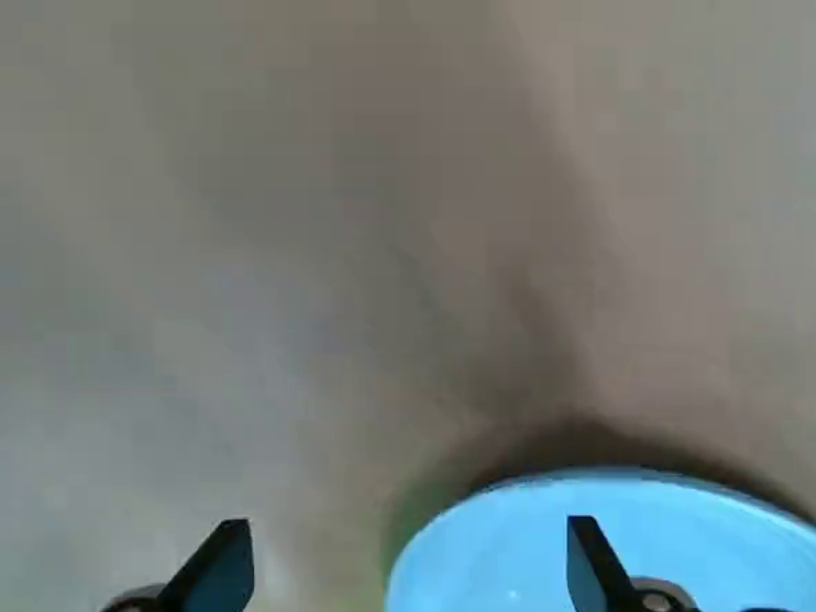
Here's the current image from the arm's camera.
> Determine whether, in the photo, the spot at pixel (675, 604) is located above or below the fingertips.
below
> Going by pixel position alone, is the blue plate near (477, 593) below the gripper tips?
yes
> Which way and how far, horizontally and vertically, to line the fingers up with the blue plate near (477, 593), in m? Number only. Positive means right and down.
0.023, 0.064
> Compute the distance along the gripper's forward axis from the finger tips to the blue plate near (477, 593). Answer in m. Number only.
0.065
